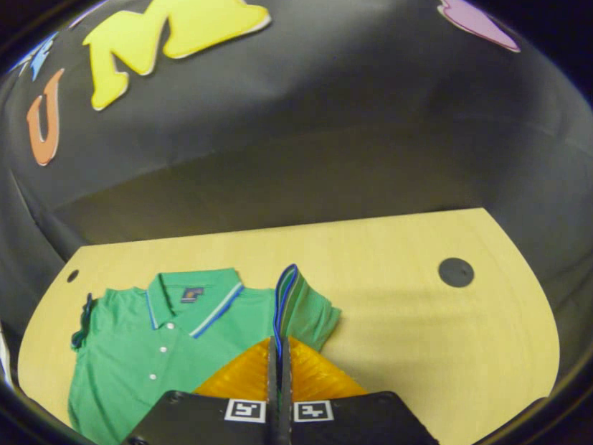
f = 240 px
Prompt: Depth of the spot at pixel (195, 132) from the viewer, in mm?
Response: 260 mm

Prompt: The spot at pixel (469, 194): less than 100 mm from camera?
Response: no

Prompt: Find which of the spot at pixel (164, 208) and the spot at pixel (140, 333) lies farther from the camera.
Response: the spot at pixel (164, 208)

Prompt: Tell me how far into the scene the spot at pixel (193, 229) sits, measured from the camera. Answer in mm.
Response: 421 mm

